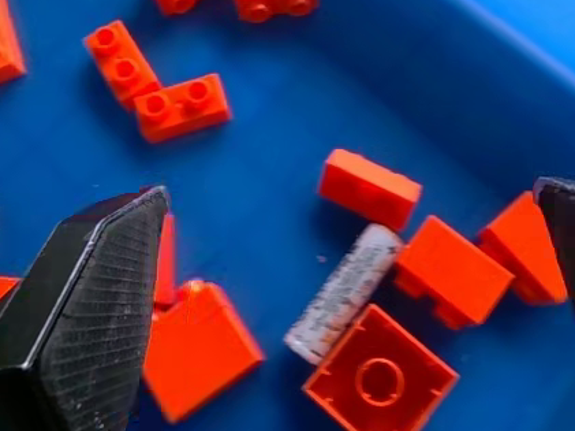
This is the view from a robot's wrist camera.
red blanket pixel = red blanket not found
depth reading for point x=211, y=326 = 158 millimeters
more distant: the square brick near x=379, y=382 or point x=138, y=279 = the square brick near x=379, y=382
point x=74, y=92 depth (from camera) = 195 millimeters
